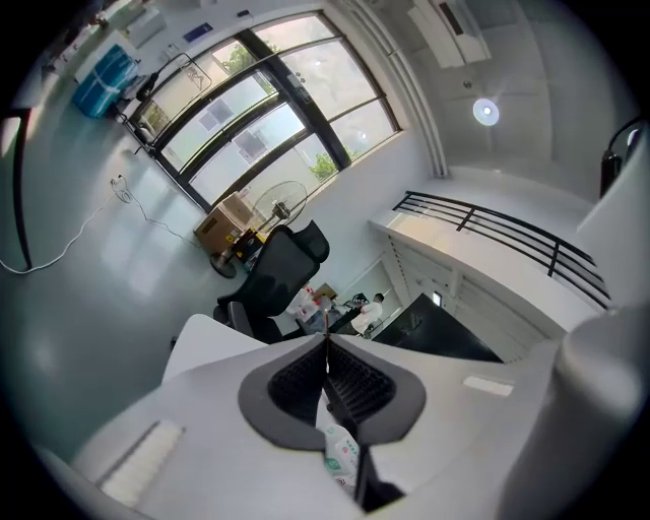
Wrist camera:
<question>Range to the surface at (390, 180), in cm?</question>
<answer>roughly 296.2 cm</answer>
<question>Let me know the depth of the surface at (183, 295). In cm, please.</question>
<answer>roughly 98.3 cm</answer>
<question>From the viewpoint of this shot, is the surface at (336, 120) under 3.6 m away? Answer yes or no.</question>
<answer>yes</answer>
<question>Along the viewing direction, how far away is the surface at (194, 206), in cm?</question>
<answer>roughly 200.2 cm</answer>
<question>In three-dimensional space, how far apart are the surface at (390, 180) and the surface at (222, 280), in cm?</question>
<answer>roughly 354.1 cm</answer>
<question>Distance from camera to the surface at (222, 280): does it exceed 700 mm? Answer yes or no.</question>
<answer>yes</answer>
